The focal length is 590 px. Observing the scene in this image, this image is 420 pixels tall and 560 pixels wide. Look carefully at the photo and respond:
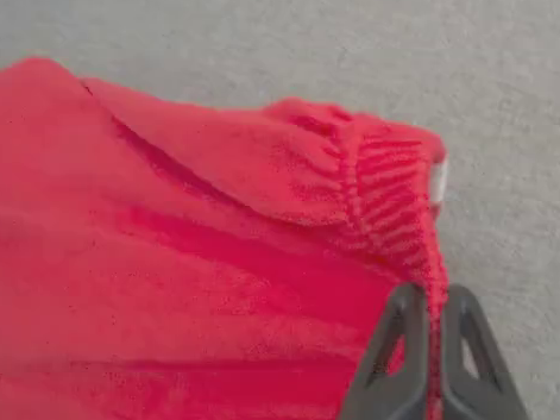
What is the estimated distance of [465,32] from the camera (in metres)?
0.240

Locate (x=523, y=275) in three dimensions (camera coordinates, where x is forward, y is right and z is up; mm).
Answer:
(175, 77, -21)

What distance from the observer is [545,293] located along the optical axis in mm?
170

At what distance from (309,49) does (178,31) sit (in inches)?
2.87

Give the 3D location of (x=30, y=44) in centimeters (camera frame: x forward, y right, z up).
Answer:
(34.1, -12.5, 8.5)

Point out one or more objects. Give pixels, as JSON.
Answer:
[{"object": "garment", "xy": [126, 343]}]

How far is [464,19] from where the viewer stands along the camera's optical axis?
0.246 metres

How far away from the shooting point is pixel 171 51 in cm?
29.7

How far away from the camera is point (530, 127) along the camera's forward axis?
0.667 ft

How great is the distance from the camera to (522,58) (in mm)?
223

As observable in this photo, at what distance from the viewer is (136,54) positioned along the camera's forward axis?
30.5 cm

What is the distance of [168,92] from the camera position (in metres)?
0.280

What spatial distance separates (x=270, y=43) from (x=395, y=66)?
6.3cm
